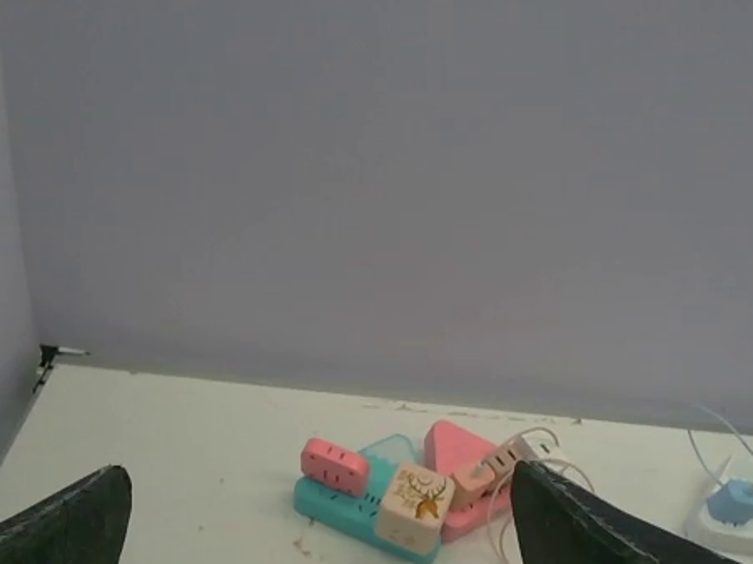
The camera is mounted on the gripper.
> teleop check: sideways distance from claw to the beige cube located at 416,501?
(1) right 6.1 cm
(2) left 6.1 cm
1
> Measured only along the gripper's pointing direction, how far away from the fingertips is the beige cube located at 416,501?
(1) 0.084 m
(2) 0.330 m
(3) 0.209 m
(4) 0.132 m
3
